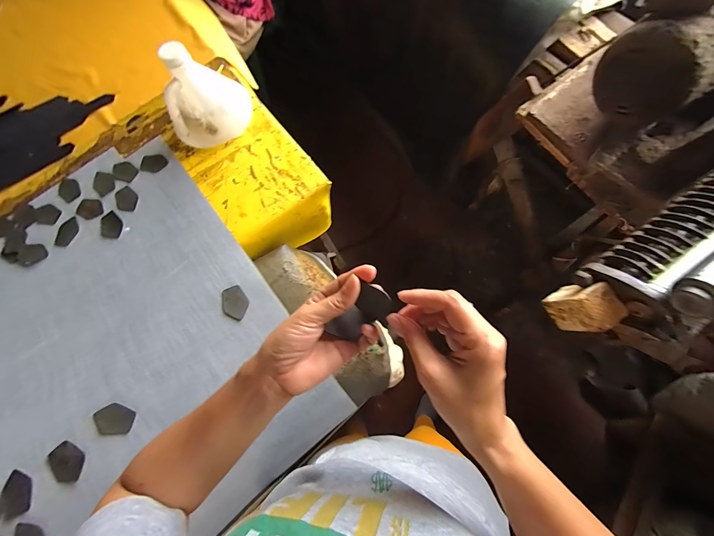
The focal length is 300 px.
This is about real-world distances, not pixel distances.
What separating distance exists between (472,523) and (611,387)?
134.3cm

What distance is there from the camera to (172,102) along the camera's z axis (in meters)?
0.526

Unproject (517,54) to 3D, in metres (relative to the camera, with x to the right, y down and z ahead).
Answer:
(0.399, -0.530, 0.754)

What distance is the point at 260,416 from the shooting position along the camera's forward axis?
278 millimetres

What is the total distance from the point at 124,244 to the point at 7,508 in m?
0.392

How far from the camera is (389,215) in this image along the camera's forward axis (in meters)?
1.357

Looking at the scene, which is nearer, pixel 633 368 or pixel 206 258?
pixel 206 258

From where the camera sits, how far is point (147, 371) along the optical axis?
1.521ft

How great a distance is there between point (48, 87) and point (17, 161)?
0.180m

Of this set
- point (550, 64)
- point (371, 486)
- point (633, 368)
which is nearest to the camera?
point (371, 486)

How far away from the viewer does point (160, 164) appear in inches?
23.23

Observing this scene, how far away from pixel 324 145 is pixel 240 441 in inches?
59.88

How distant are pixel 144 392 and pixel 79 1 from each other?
2.902 feet

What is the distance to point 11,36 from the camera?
2.308 feet

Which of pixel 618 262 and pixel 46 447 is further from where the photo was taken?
pixel 46 447

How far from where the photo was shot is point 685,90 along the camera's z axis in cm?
46.2

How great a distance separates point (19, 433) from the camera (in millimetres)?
443

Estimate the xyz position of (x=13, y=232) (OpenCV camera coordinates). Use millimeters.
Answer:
(-655, -67, 580)

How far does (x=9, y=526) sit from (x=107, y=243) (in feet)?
1.352

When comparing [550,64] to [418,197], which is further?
[418,197]

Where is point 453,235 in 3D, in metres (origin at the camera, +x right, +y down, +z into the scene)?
(0.412, -0.139, 1.302)

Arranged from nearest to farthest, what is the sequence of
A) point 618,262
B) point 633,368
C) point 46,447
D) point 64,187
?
1. point 618,262
2. point 46,447
3. point 64,187
4. point 633,368

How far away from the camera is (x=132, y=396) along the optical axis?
45.1 centimetres
